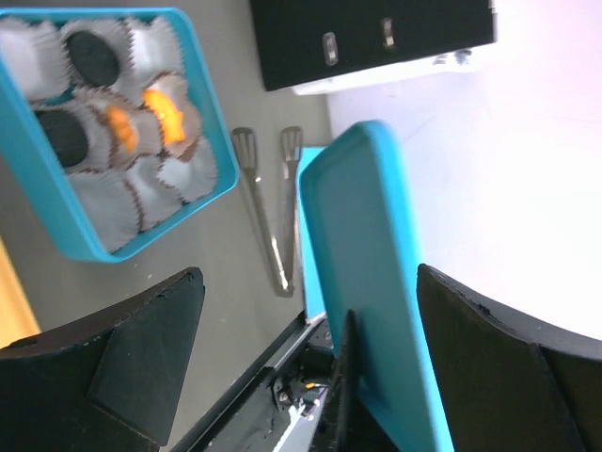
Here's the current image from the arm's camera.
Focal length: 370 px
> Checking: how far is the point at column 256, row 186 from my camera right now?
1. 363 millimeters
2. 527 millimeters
2
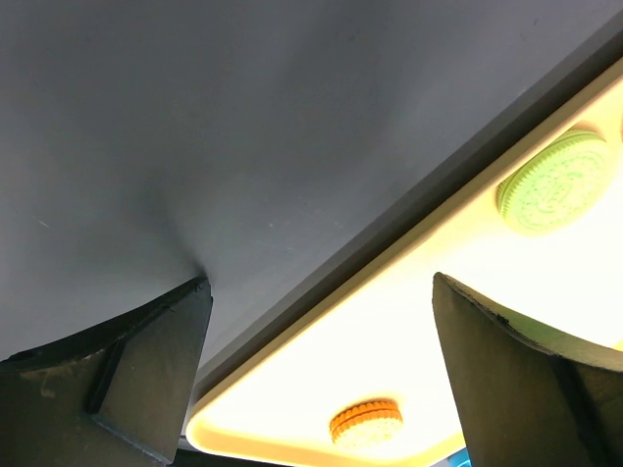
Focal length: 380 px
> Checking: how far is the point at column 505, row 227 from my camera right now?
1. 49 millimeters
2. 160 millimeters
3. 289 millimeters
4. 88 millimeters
2
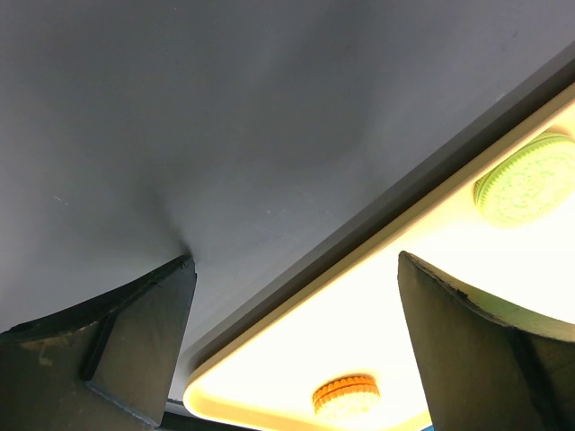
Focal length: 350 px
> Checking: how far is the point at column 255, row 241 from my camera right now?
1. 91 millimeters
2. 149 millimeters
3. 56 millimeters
2
